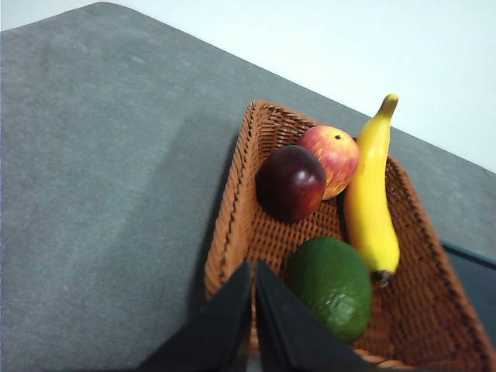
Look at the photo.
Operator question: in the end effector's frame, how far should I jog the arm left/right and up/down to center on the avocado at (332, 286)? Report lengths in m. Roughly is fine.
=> 0.05 m right; 0.06 m down
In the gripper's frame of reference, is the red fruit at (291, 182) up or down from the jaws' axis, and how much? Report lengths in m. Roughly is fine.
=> 0.03 m down
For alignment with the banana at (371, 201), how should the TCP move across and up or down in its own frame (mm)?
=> 114 mm right; 64 mm down
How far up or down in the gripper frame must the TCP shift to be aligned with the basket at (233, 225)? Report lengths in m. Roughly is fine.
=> 0.03 m down
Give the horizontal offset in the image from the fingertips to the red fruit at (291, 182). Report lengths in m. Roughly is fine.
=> 0.03 m right
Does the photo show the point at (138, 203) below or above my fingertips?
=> Above
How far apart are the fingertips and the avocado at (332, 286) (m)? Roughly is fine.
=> 0.11 m
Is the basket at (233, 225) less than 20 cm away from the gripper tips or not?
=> Yep
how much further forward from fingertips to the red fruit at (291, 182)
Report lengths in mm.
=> 179 mm
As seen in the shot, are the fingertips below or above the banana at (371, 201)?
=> Below
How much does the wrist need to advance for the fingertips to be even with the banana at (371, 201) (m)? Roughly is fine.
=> 0.21 m
